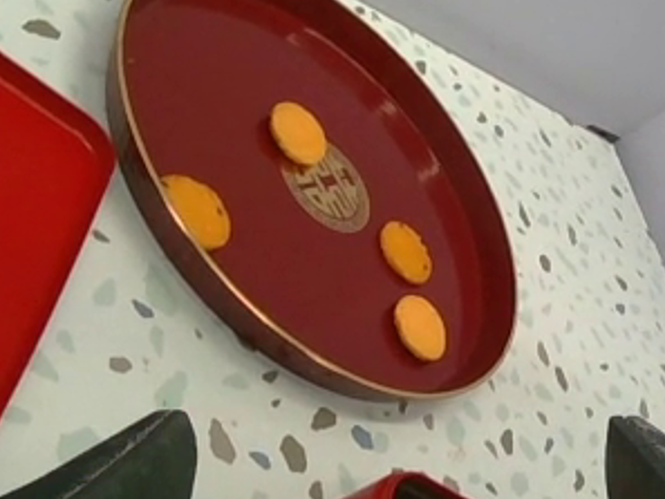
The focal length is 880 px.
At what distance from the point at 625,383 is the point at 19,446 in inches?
19.80

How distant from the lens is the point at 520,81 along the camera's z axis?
2.838 feet

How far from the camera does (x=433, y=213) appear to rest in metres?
0.606

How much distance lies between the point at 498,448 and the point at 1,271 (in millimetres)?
304

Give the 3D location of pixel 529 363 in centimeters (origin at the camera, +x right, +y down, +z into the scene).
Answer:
(13.9, 8.0, 59.8)

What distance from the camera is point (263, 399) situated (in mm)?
417

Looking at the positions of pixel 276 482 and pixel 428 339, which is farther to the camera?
pixel 428 339

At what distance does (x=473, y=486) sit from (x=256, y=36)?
30.7 centimetres

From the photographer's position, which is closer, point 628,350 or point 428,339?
point 428,339

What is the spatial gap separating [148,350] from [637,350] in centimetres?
48.9

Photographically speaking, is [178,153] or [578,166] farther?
[578,166]

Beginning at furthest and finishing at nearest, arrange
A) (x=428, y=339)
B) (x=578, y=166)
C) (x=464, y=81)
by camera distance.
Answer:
(x=578, y=166) > (x=464, y=81) > (x=428, y=339)

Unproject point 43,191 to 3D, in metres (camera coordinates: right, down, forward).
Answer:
(-0.122, -0.024, 0.393)

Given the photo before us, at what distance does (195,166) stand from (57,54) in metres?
0.083

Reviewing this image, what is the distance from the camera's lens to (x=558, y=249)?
0.726 metres

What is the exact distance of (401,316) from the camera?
1.661ft

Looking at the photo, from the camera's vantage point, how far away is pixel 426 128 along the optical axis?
25.08 inches

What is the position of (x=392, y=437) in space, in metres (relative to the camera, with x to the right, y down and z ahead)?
(0.033, 0.101, 0.463)

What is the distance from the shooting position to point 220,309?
0.419 meters

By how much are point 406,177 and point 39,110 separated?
0.264 meters

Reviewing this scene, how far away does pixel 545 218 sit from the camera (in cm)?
73.7

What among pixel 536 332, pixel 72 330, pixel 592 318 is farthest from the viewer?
pixel 592 318

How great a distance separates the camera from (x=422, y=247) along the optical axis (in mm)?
561
